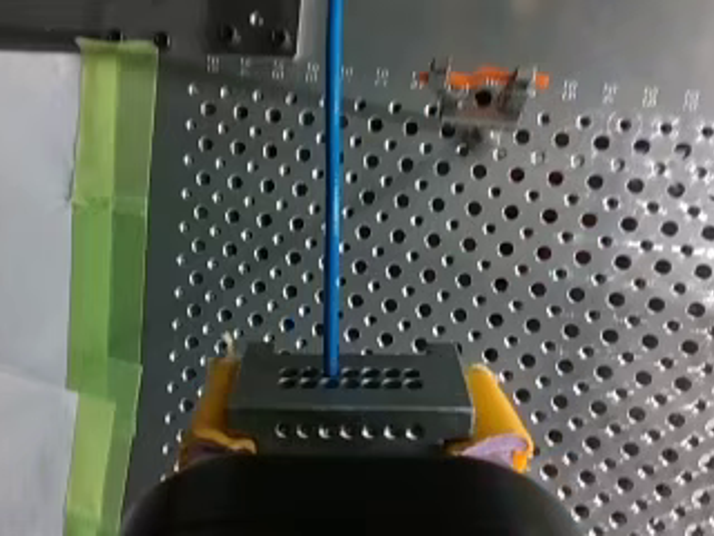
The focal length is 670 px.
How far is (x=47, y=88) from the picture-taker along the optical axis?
0.417 m

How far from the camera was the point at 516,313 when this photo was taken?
0.376 meters

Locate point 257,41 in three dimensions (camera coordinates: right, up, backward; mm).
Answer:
(-56, 128, -383)

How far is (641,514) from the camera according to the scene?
374mm

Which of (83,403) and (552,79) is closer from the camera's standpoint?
(552,79)

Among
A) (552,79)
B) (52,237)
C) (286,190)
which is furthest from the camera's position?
(52,237)

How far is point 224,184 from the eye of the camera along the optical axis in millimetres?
400

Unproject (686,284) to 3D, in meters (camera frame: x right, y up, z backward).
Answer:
(0.173, -0.009, -0.359)

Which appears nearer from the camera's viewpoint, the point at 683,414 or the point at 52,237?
the point at 683,414

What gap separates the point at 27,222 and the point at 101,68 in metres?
0.109

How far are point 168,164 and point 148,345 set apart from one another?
0.372ft

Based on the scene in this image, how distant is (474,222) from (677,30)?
13.8 cm

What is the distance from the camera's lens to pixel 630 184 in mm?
362

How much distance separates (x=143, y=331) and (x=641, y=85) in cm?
31.7

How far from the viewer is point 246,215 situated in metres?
0.399

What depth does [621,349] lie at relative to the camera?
36.8cm

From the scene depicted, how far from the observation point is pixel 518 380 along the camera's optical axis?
379 mm

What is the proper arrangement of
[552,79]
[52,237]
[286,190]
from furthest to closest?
[52,237], [286,190], [552,79]

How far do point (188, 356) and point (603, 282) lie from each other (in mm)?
247

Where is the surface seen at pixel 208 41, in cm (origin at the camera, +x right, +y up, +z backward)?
(-8.6, 13.1, -39.2)

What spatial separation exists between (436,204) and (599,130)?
9.3 cm

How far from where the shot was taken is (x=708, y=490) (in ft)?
1.202

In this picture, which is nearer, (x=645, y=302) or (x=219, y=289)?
(x=645, y=302)
